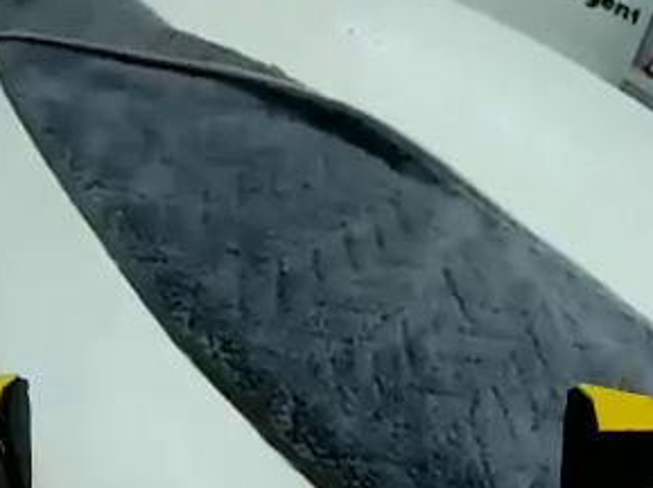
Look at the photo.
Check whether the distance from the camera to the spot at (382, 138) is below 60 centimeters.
yep
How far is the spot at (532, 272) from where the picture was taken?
around 23.6 centimeters
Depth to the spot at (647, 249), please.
around 30.7 centimeters
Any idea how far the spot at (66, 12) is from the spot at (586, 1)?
around 256.5 centimeters
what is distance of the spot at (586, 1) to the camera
around 201.6 centimeters
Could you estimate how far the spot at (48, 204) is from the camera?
around 17.9 centimeters
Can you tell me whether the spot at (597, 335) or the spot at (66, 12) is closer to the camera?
the spot at (597, 335)
